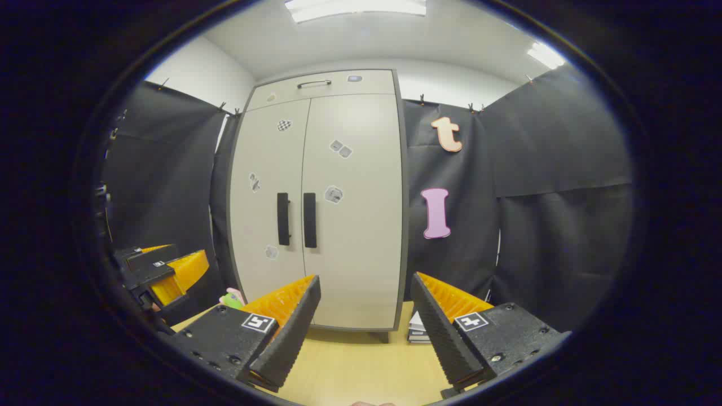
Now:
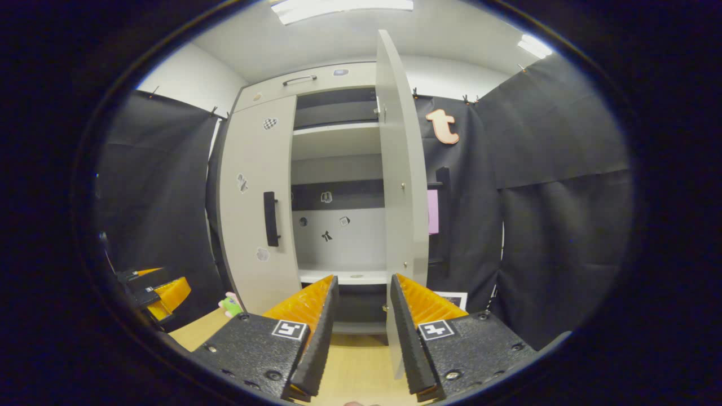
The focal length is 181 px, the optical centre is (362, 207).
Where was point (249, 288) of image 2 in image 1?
[253, 284]
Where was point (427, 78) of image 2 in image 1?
[436, 84]
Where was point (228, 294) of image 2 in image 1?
[229, 290]
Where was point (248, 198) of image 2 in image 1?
[260, 197]
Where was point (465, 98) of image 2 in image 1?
[470, 106]
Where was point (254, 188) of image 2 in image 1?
[265, 188]
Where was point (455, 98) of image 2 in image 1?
[461, 106]
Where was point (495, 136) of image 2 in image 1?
[497, 146]
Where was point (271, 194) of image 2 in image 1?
[284, 195]
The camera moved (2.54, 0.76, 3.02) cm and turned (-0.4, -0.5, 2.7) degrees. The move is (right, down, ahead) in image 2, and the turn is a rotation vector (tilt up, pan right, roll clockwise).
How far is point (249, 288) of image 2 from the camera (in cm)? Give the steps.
In image 1: (253, 284)
Lens distortion: too large to triangulate
Depth ≈ 42.9 cm
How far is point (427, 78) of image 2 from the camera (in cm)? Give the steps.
In image 1: (436, 84)
Lens distortion: too large to triangulate
Depth ≈ 93.9 cm
